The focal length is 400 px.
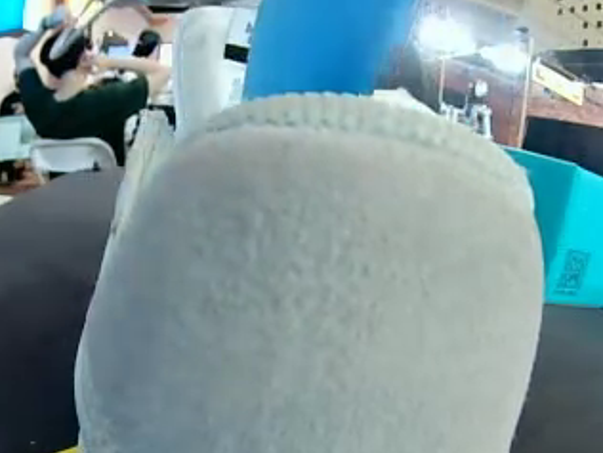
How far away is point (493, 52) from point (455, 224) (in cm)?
695.7

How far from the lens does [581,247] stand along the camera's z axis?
341 mm

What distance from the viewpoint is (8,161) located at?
2.30 m

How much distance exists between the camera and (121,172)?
737 mm

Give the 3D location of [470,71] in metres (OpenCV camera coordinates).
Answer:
(2.602, -2.437, 5.480)

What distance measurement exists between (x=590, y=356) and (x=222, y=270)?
342mm

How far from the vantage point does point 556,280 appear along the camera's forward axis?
1.142 feet

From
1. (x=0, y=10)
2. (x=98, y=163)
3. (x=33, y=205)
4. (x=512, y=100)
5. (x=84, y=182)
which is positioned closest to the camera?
(x=33, y=205)

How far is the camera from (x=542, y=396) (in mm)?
199

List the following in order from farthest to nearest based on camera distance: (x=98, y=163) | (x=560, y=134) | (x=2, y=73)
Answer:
1. (x=560, y=134)
2. (x=2, y=73)
3. (x=98, y=163)

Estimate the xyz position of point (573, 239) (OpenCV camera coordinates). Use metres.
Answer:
(0.274, -0.001, 0.338)

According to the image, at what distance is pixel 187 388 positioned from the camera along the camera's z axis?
0.04m

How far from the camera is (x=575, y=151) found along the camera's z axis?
442.5cm

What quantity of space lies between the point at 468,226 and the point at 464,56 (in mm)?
6909

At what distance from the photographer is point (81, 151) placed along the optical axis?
4.953 ft

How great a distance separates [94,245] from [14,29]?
1180mm

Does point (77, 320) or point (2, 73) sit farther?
point (2, 73)

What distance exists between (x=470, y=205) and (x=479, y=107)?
4.58 meters

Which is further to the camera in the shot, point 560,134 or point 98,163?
point 560,134

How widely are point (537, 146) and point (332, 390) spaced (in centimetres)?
611.9

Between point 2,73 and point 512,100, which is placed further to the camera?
point 512,100

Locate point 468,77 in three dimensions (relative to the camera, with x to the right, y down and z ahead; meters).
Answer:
(2.561, -2.338, 5.491)

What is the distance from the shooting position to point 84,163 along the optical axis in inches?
60.46
